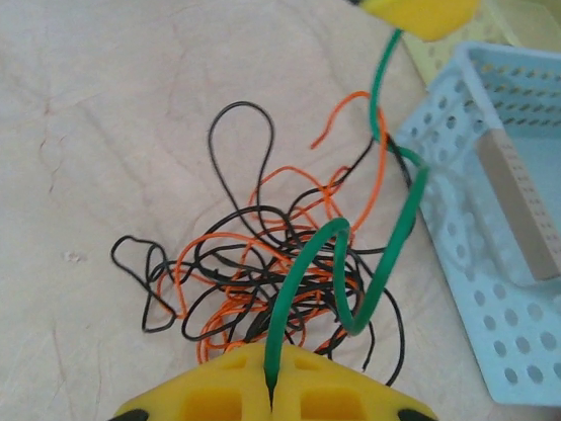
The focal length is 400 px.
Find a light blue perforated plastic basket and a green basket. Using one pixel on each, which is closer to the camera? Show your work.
Light blue perforated plastic basket: at (528, 326), depth ≈ 20.3 cm
Green basket: at (535, 15), depth ≈ 47.5 cm
Depths: 20.3 < 47.5
Closer to the camera: light blue perforated plastic basket
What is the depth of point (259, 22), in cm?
31.4
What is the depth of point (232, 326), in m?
0.19
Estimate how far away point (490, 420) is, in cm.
22.6
